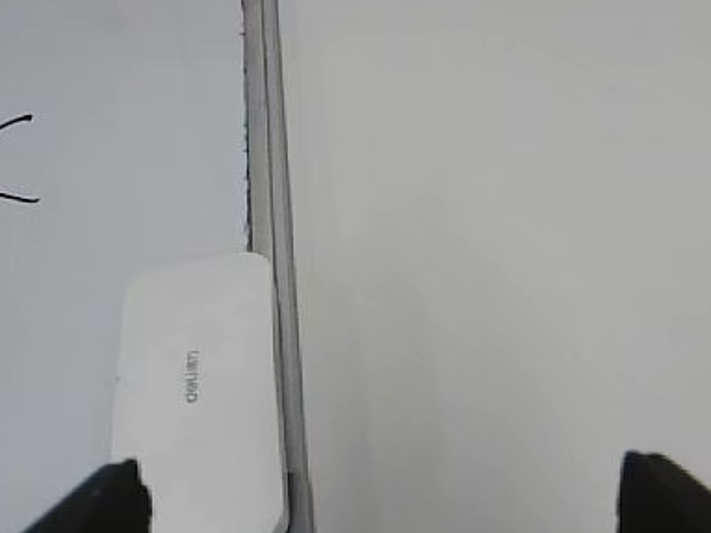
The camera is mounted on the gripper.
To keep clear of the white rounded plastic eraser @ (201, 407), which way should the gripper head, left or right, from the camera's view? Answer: right
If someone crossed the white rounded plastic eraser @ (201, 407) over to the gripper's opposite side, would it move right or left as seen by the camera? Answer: right
